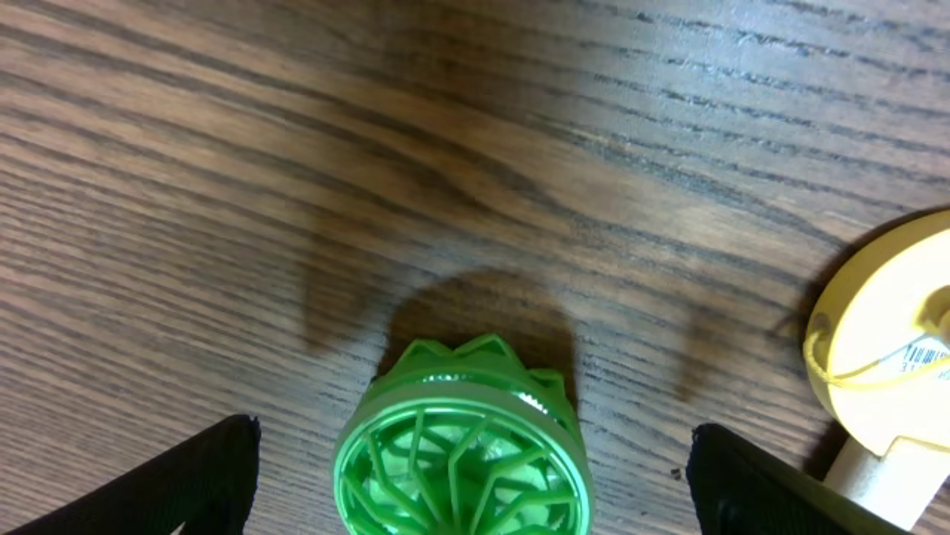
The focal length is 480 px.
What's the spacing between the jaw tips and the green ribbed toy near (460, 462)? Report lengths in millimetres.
9 millimetres
